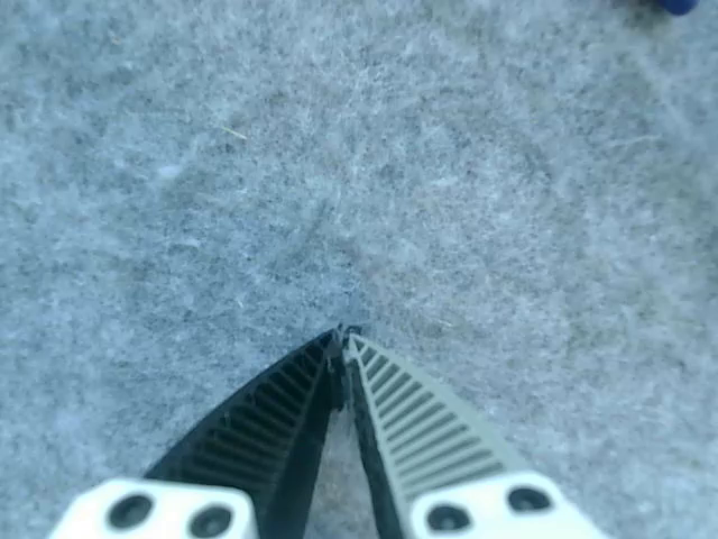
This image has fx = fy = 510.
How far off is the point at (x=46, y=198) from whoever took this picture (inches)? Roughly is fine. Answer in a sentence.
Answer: The distance from the camera to the point at (x=46, y=198) is 5 in.
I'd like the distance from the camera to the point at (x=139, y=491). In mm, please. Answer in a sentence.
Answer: The point at (x=139, y=491) has a depth from the camera of 71 mm.
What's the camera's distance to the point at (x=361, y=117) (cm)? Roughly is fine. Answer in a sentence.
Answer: The point at (x=361, y=117) sits 11 cm from the camera.
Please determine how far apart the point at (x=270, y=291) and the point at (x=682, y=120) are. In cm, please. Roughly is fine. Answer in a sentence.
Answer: The real-world distance between the point at (x=270, y=291) and the point at (x=682, y=120) is approximately 10 cm.
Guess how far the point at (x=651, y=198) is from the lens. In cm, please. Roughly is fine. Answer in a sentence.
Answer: Relative to the camera, the point at (x=651, y=198) sits at a depth of 11 cm.
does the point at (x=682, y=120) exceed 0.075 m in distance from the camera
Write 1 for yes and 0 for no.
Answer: 1
